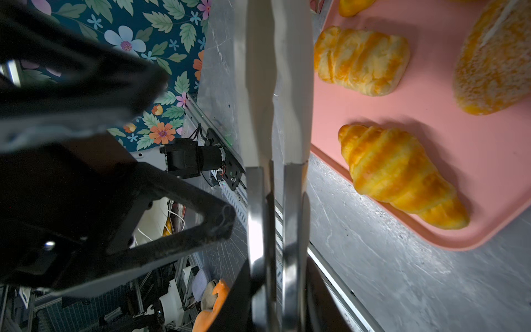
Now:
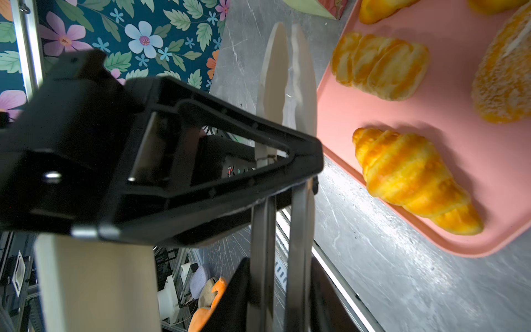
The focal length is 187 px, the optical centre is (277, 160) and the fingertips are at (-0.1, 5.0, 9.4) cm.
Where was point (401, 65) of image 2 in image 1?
[380, 59]
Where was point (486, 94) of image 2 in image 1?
[466, 86]
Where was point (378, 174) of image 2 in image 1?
[363, 173]
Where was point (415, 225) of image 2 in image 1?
[403, 221]
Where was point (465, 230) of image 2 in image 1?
[451, 224]
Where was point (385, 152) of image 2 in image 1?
[369, 150]
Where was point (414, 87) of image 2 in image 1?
[395, 81]
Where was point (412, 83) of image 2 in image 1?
[392, 77]
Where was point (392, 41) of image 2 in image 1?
[371, 35]
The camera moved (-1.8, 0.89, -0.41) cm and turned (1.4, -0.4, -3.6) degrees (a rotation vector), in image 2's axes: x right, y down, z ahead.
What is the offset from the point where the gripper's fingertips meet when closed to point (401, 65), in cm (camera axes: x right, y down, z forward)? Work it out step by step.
Match in image 1: (380, 59)
Lens distortion: small
Corrected for the turn = (380, 59) rotated by (-1.4, 0.4, 3.6) degrees = (386, 71)
Parallax in x = 386 - 401 = -15 px
Pixels from centre = 386 - 277 = 109 px
Depth = (focal length * move right - pixels from centre * move ahead) / parallax = (187 * (-1.8) - 109 * (-0.41)) / (-15) = (-336.6 - (-44.69)) / (-15) = -291.91 / (-15) = 19.5 cm
Right of the camera ≈ 12.8 cm
Down from the camera ≈ -9.3 cm
From the fingertips = (right, down, depth) - fingertips = (12.8, -9.3, 19.5) - (-0.1, 5.0, 9.4) = (12.9, -14.3, 10.1) cm
Between the fingers? no
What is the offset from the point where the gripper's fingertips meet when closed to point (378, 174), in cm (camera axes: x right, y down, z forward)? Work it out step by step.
Match in image 1: (363, 173)
Lens distortion: small
Corrected for the turn = (363, 173) rotated by (-1.4, 0.4, 3.6) degrees = (364, 183)
Parallax in x = 364 - 378 = -14 px
Pixels from centre = 364 - 277 = 87 px
Depth = (focal length * move right - pixels from centre * move ahead) / parallax = (187 * (-1.8) - 87 * (-0.41)) / (-14) = (-336.6 - (-35.67)) / (-14) = -300.93 / (-14) = 21.5 cm
Right of the camera ≈ 11.5 cm
Down from the camera ≈ 1.5 cm
From the fingertips = (right, down, depth) - fingertips = (11.5, 1.5, 21.5) - (-0.1, 5.0, 9.4) = (11.6, -3.5, 12.1) cm
Between the fingers? no
